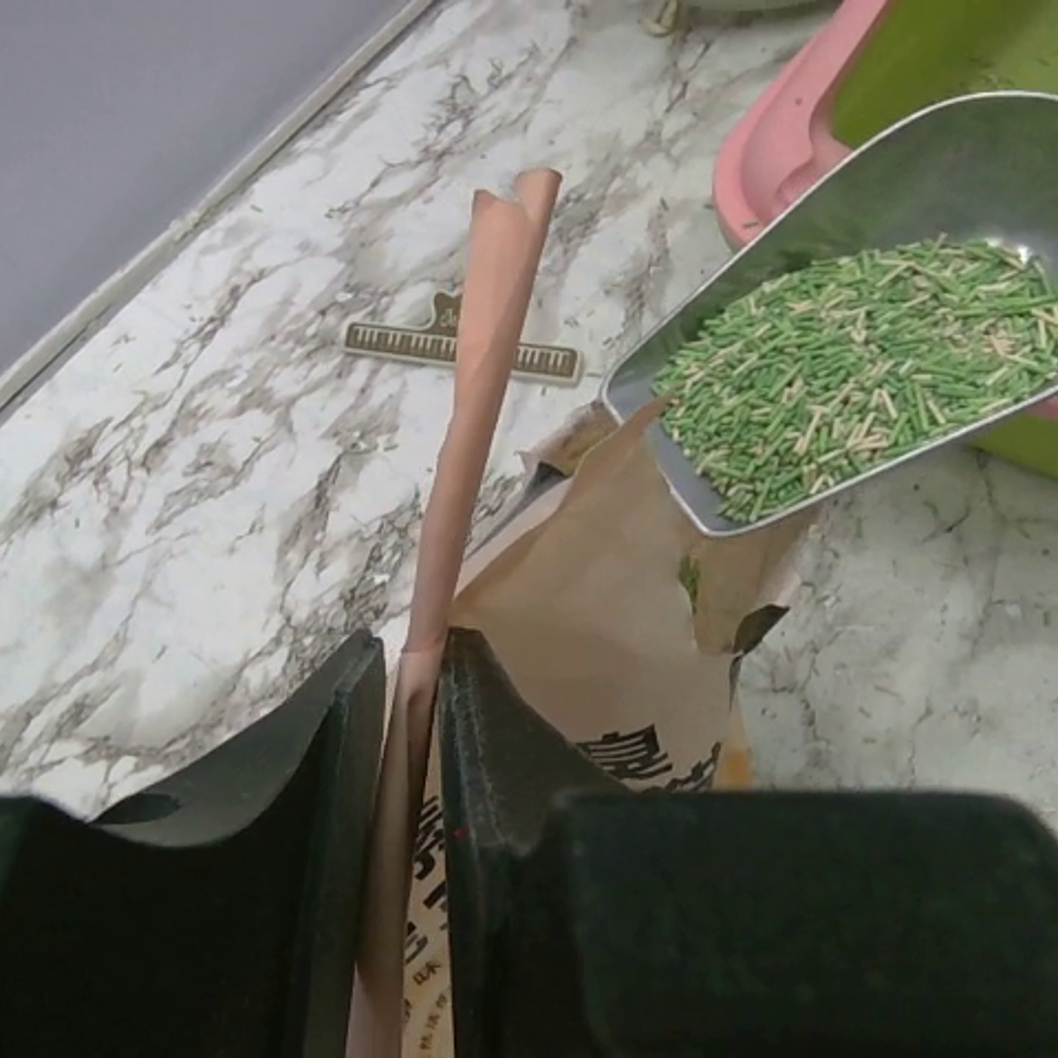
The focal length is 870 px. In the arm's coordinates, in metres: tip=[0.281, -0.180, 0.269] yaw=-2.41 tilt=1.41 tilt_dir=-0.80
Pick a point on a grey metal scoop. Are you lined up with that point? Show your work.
Grey metal scoop: pixel (1034, 175)
Going straight down, the gripper lands at: (588, 880)
Offset right in the image ≈ 0.151 m
Offset up in the image ≈ 0.129 m
Image right, in the arm's axes = (cos(yaw), sin(yaw)) = (cos(-2.41), sin(-2.41)) = (-0.744, -0.668)
Image up, in the arm's axes = (-sin(yaw), cos(yaw)) = (0.668, -0.744)
Move = offset right × image right + offset up × image up = 0.151 × (-0.744, -0.668) + 0.129 × (0.668, -0.744) = (-0.026, -0.197) m
New position = tip + move = (0.281, -0.180) + (-0.026, -0.197) = (0.255, -0.377) m
Length of the move = √((-0.026)² + (-0.197)²) = 0.199 m
Lined up (within 0.02 m)? 0.199 ≥ 0.02, so no
